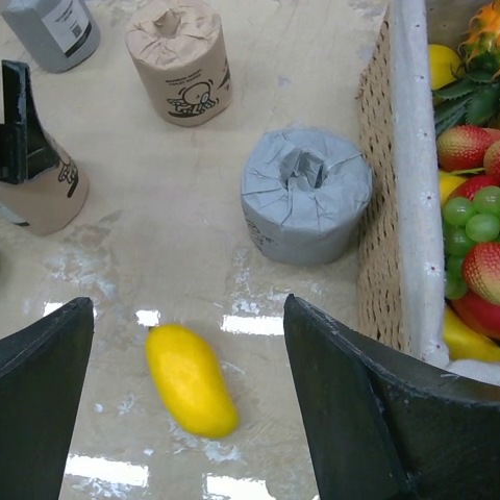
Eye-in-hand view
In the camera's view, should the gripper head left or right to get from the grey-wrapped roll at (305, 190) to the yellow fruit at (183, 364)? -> Left
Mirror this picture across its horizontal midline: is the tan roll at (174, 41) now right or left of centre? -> Left
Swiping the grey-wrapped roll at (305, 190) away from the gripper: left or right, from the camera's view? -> Right
